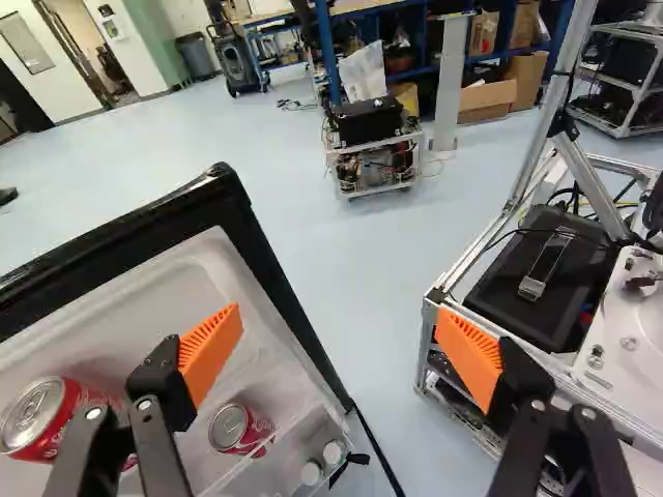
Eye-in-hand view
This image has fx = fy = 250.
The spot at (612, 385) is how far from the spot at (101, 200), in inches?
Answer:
About 130.6 inches apart.
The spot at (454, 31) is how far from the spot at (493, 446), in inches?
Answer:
About 76.2 inches apart.
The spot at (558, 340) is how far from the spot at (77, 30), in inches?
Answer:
About 356.1 inches apart.
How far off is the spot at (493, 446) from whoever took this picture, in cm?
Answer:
64.7 centimeters or so.
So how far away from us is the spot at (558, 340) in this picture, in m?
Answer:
Roughly 0.350 meters.
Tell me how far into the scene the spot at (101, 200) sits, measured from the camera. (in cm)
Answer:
About 226.5 centimeters from the camera.
